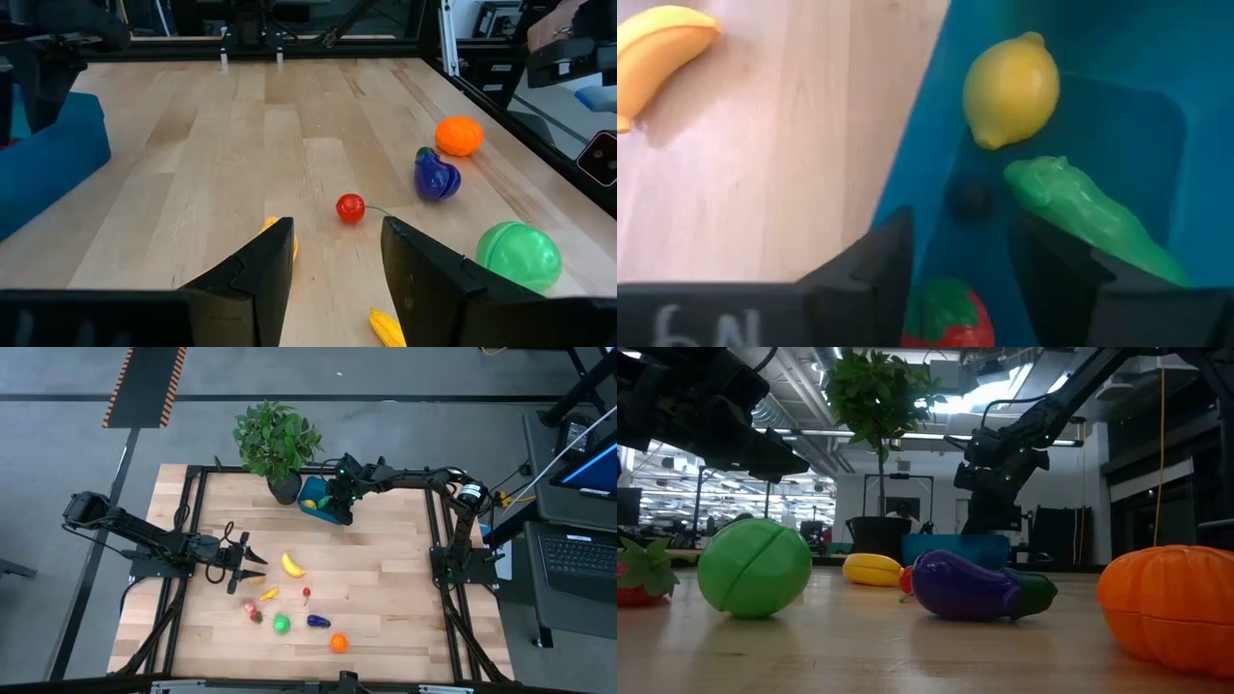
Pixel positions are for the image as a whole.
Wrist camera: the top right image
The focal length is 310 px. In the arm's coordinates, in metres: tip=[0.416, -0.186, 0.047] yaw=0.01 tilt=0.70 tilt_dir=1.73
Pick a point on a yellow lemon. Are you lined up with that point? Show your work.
Yellow lemon: at (1012, 88)
Where the gripper would land if lowered vertically: (958, 242)
Offset right in the image ≈ 0.026 m
Offset up in the image ≈ 0.059 m
Image right, in the arm's axes = (cos(yaw), sin(yaw)) = (cos(0.01), sin(0.01)) = (1.000, 0.010)
Image up, in the arm's axes = (-sin(yaw), cos(yaw)) = (-0.010, 1.000)
Move = offset right × image right + offset up × image up = 0.026 × (1.000, 0.010) + 0.059 × (-0.010, 1.000) = (0.025, 0.059) m
New position = tip + move = (0.416, -0.186) + (0.025, 0.059) = (0.441, -0.127) m
Length of the move = √(0.025² + 0.059²) = 0.064 m
Lined up (within 0.02 m)? 0.064 ≥ 0.02, so no
